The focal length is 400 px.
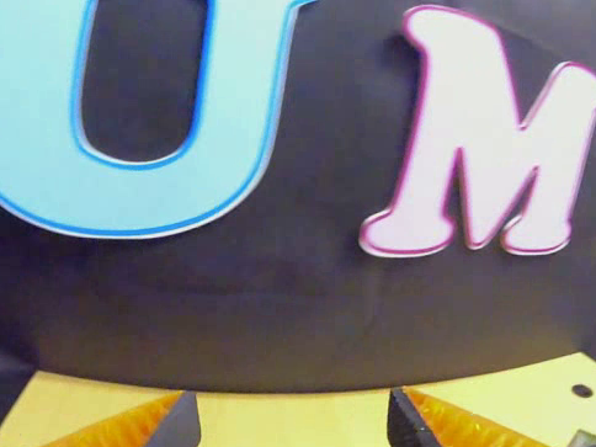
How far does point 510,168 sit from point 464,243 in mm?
111

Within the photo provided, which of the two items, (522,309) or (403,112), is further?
(522,309)

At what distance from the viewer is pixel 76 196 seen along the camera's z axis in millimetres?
311

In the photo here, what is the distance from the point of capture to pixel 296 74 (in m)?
0.311

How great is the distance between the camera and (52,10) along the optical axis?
0.745ft

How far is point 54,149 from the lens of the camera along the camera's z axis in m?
0.285

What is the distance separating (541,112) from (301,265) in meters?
0.334

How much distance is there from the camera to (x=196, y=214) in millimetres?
345

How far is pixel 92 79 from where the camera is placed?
278mm

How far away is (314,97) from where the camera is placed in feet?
1.053

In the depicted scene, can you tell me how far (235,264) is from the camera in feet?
1.298

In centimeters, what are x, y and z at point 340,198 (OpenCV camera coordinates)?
(4.0, -2.6, 36.7)

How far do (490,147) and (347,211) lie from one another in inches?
6.81

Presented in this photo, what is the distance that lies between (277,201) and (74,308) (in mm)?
287

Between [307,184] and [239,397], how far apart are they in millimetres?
367

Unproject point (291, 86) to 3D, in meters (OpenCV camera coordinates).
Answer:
(-0.006, -0.131, 0.314)

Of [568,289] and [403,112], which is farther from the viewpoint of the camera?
[568,289]

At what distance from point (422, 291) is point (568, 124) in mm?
295

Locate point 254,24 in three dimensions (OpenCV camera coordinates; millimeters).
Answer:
(-35, -181, 277)

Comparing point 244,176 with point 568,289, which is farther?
point 568,289

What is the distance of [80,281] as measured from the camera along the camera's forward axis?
1.267 feet
